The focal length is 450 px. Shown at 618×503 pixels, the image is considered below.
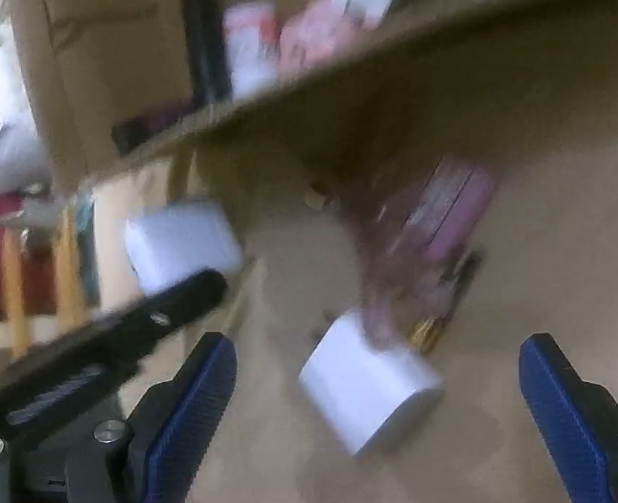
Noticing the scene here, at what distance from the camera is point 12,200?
1.727 m

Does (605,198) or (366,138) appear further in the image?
(366,138)

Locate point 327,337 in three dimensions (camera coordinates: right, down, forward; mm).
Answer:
(6, 31, 160)

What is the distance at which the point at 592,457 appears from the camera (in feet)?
0.202

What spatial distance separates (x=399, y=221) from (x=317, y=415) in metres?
0.096

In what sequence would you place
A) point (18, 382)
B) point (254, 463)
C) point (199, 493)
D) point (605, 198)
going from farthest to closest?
point (199, 493), point (254, 463), point (605, 198), point (18, 382)

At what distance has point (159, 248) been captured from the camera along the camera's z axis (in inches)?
6.81

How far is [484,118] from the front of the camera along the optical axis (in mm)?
144

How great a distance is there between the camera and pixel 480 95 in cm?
14.5

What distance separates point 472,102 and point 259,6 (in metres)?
0.117

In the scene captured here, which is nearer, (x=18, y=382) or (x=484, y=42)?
(x=18, y=382)

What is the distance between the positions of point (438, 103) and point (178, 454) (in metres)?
0.143

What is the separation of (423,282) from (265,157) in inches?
4.11

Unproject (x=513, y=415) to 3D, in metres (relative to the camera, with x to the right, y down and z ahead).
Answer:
(0.068, 0.058, 0.136)

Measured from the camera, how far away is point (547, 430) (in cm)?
8.3

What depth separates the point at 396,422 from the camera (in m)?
0.154

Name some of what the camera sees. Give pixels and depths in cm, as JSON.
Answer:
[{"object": "charger", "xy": [366, 381], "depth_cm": 14.9}]

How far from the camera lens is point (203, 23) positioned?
21.2 centimetres
